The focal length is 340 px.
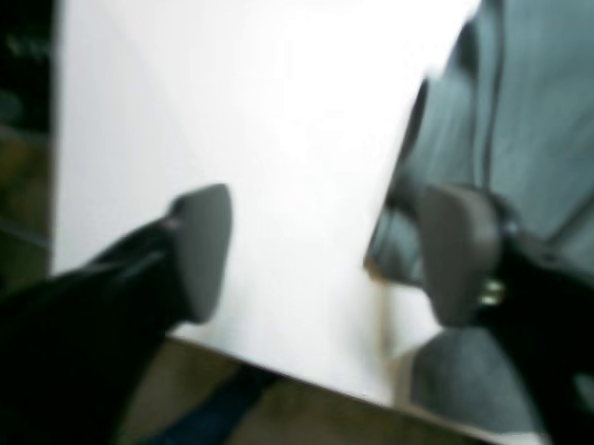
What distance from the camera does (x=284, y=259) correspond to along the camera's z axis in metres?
0.180

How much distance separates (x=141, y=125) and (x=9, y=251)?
139.3 centimetres

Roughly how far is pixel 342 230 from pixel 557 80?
0.116 m

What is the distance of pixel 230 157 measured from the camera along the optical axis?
0.182 meters

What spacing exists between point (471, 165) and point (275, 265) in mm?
110

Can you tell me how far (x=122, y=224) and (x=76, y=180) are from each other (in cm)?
4.1

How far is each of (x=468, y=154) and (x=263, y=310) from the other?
0.132 meters

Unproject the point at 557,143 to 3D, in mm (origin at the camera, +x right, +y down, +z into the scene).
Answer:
(116, -35, 139)

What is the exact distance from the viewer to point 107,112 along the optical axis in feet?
0.664

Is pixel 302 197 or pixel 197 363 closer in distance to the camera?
pixel 302 197

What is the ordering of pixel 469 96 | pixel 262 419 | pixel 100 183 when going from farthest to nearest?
1. pixel 262 419
2. pixel 100 183
3. pixel 469 96

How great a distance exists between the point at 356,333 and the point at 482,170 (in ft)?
0.336

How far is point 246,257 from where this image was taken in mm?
187

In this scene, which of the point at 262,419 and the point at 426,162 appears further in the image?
the point at 262,419

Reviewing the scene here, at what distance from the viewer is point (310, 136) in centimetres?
16.7

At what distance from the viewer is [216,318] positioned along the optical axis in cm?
19.8

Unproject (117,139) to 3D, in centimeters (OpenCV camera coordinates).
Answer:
(-10.2, -4.7, 20.3)

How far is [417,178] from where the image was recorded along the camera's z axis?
5.98 inches

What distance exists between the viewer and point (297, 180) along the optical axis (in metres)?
0.172

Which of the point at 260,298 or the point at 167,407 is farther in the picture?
the point at 167,407

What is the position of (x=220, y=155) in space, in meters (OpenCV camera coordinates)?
(-0.040, -0.036, 0.183)

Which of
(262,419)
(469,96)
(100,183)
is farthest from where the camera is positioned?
(262,419)

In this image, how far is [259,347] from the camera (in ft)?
0.632
